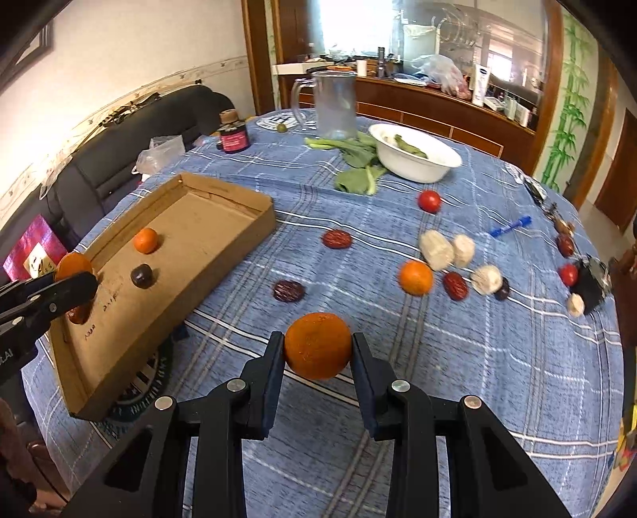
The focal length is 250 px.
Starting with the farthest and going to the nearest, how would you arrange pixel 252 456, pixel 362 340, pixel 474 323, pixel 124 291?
pixel 124 291 → pixel 474 323 → pixel 252 456 → pixel 362 340

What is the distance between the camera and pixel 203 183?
12.01 inches

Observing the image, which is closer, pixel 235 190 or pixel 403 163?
pixel 235 190

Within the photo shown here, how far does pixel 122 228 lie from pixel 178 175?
4.75 inches

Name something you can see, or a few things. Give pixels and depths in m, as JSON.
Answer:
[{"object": "woven blue checked cloth", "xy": [438, 359], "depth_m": 0.175}, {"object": "glossy white bowl", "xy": [418, 159], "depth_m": 0.281}]

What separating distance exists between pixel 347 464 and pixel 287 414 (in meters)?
0.058

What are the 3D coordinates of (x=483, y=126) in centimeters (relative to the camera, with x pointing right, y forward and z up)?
(58.8, 57.9, 51.7)

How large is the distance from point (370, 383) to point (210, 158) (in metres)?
0.487

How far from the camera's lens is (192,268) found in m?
0.242

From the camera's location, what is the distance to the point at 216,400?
6.8cm

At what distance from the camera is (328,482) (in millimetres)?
122

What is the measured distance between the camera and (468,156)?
40.1cm

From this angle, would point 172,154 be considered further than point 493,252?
Yes

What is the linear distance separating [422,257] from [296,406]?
190mm

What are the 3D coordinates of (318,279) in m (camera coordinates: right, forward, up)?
(0.003, 0.228, -0.004)

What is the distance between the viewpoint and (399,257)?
0.797 ft

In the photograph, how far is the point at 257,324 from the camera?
0.664 feet

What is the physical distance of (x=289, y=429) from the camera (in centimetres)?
14.9
